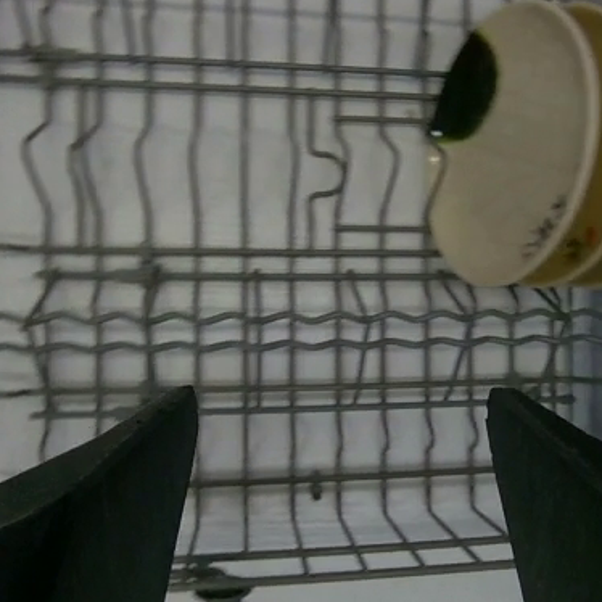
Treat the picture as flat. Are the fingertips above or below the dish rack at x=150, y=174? below
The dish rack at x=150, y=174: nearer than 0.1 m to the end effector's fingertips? no
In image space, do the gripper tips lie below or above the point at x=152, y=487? above
